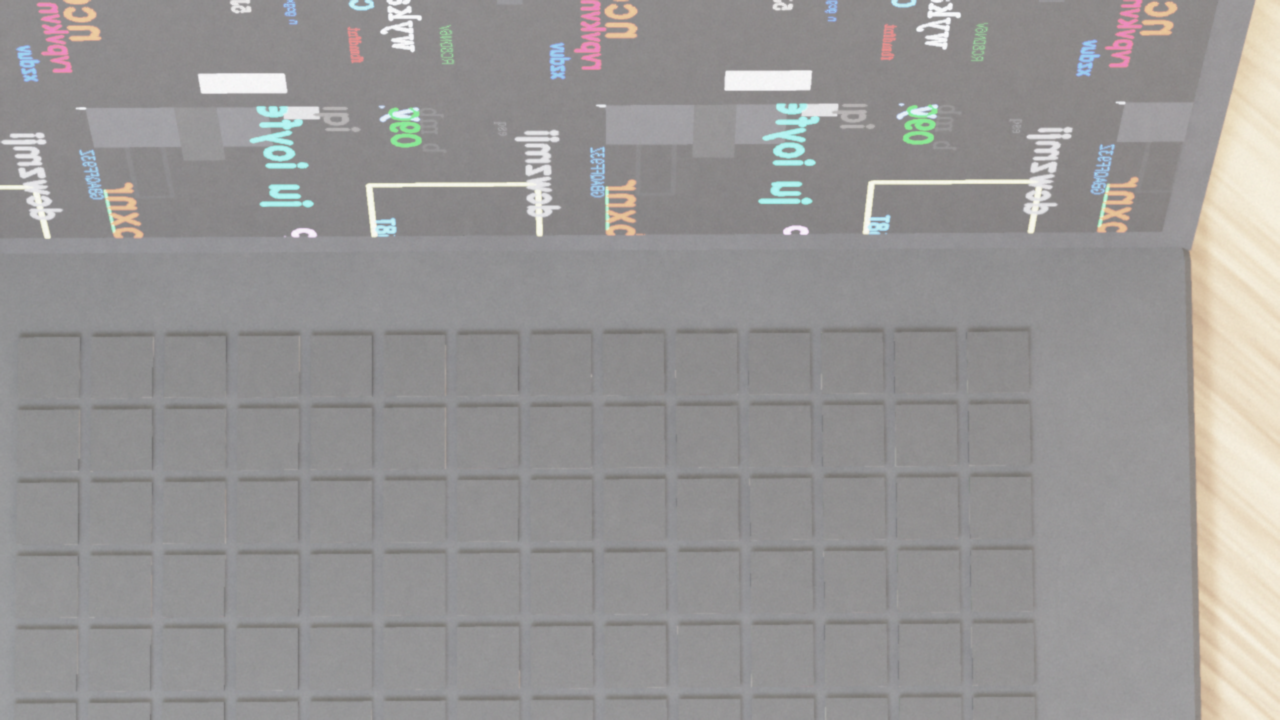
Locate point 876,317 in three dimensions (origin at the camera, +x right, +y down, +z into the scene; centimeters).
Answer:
(6.2, -1.1, 107.2)

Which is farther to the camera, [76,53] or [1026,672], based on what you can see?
[1026,672]

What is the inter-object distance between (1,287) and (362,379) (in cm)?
9.7

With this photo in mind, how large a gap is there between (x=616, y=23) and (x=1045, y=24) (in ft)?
0.334

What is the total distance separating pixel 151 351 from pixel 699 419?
5.65 inches

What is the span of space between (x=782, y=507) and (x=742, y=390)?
3.2 centimetres

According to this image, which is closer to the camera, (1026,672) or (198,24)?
(198,24)

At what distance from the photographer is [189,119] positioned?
101.1 centimetres

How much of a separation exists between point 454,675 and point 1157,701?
0.596 ft

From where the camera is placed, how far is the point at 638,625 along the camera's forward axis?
106.3cm

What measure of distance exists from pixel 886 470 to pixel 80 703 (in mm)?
217

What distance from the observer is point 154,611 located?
1062 millimetres

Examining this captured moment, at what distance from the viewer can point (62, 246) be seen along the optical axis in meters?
1.070

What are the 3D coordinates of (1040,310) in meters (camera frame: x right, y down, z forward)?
(0.105, -0.013, 1.073)

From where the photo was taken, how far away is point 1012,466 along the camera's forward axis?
106.8 centimetres

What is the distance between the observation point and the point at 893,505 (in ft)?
3.500

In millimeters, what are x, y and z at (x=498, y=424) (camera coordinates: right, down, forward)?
(-37, 17, 1067)

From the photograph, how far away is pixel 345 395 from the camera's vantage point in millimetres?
1068

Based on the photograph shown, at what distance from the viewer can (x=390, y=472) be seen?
3.500 feet

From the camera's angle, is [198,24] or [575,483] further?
[575,483]

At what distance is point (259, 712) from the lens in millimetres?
1058
